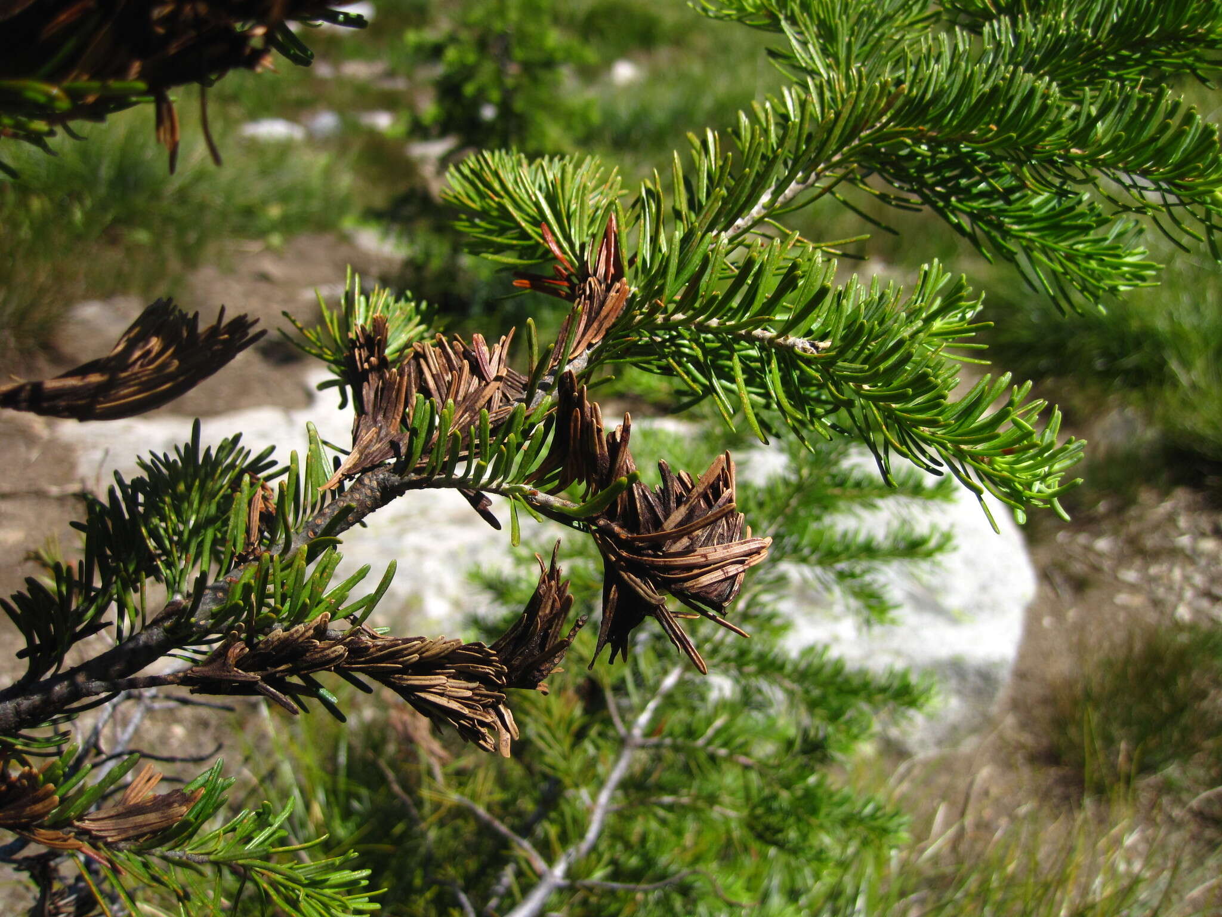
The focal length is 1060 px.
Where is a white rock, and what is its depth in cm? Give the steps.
Position in the image: (452, 539)
Edge pixels: (64, 437), (1017, 634)
Span in the image = sqrt((1017 - 64)**2 + (634 - 437)**2) = 973 px
True span ~ 80.0 cm
Depth = focal length * true span / span in the image = 1060 * 80.0 / 973 = 87.2 cm
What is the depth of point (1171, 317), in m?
1.21
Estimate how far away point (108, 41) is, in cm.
20.5
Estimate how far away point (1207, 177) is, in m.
0.27
